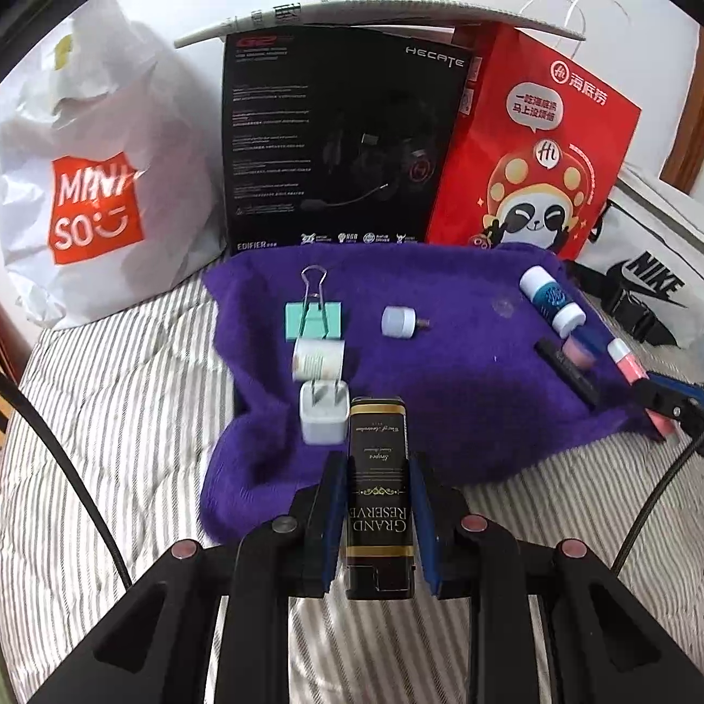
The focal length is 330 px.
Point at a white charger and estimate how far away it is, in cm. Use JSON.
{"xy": [323, 399], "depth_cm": 18.3}
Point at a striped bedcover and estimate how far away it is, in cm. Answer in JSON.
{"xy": [134, 389], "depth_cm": 20.0}
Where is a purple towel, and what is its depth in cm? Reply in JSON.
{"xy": [489, 409], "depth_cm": 23.1}
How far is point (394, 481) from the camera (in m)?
0.11
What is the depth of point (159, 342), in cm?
23.1
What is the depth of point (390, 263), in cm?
29.1
